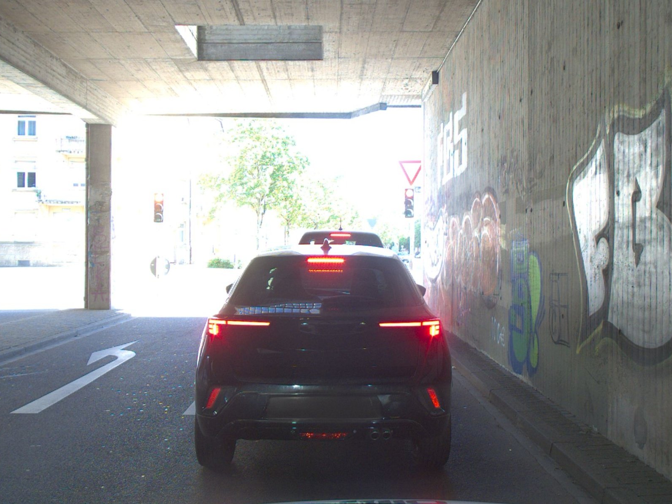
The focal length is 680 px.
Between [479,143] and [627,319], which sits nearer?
[627,319]

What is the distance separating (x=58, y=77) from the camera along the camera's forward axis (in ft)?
40.6

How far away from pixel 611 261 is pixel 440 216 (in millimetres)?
8201

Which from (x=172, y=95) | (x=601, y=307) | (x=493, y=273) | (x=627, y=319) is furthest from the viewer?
(x=172, y=95)

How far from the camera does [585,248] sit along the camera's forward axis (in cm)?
584

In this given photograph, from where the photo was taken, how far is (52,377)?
26.4ft

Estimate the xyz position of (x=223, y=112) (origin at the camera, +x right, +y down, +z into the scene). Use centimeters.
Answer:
(-286, -338, 1728)

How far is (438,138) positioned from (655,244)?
9.26m

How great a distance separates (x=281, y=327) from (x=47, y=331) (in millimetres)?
8621

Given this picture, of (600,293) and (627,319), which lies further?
(600,293)

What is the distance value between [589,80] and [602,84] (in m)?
0.27

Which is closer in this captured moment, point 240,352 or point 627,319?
point 240,352

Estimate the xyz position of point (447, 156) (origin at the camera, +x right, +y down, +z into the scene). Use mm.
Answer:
(2085, -1707, 12591)

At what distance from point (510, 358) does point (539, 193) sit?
7.06ft

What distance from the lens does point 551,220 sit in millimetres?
6680

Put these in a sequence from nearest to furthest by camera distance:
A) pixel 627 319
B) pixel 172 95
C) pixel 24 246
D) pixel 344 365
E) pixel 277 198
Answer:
pixel 344 365
pixel 627 319
pixel 172 95
pixel 24 246
pixel 277 198

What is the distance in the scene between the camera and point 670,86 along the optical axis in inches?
173

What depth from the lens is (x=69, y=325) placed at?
40.8 ft

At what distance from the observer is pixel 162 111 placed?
16984mm

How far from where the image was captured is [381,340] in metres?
4.29

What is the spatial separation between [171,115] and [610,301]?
1425 cm

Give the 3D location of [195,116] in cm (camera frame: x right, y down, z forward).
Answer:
(-363, -335, 1765)

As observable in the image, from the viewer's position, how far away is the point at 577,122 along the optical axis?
238 inches
